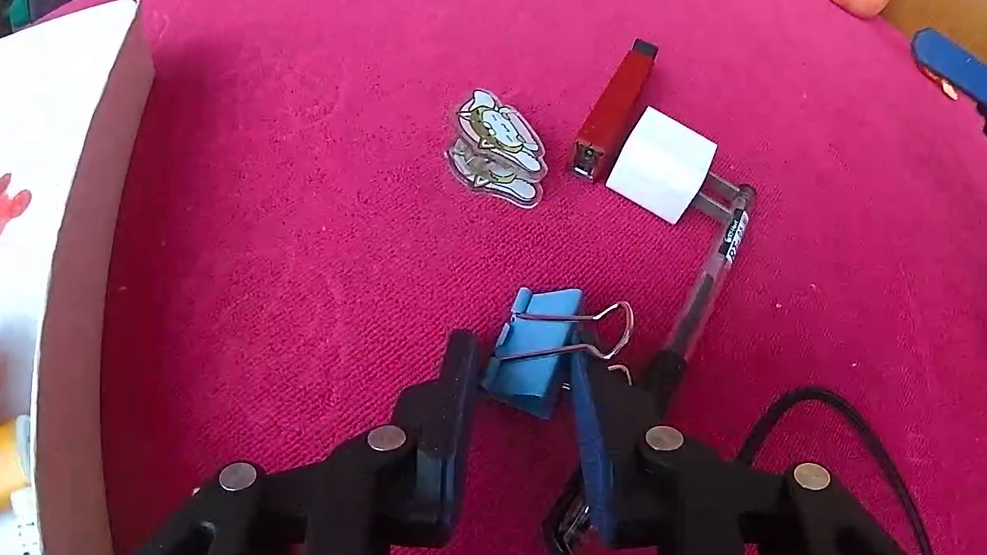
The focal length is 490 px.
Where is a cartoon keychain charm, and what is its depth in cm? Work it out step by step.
Pixel: (497, 145)
Edge pixels: (456, 131), (547, 165)
Span in the image = sqrt((547 - 456)**2 + (165 - 131)**2) = 97 px
True span ~ 3.1 cm
Depth = focal length * true span / span in the image = 490 * 3.1 / 97 = 15.7 cm
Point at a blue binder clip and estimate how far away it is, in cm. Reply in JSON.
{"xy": [538, 349], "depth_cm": 12.1}
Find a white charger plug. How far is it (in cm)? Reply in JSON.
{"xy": [657, 165], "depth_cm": 15.2}
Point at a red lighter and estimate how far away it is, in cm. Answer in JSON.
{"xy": [616, 108], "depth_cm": 17.3}
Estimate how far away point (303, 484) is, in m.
0.071
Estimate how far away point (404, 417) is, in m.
0.087
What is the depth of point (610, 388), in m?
0.096
